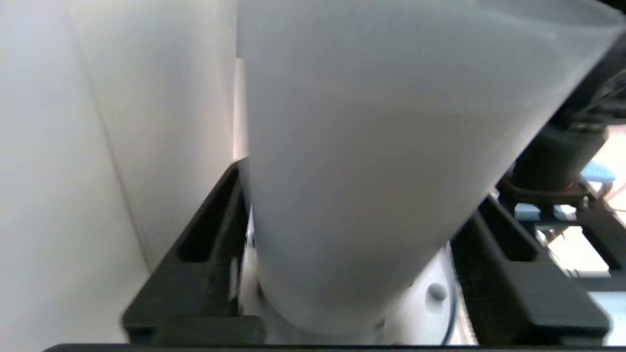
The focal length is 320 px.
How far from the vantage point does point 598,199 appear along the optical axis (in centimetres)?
37.6

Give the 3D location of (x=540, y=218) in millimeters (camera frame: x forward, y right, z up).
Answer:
(352, 254, -43)

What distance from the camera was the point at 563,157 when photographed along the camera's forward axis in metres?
0.323

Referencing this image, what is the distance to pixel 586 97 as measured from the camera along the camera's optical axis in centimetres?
27.8

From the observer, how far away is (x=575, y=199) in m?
0.359

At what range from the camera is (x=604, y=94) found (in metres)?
0.273

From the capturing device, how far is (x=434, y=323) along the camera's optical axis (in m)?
0.133

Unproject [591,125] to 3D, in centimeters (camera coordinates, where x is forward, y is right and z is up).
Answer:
(30.2, 26.8, 5.2)

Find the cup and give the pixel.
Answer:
(371, 171)

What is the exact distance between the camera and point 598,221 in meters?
0.352

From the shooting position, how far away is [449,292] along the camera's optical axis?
0.142 meters
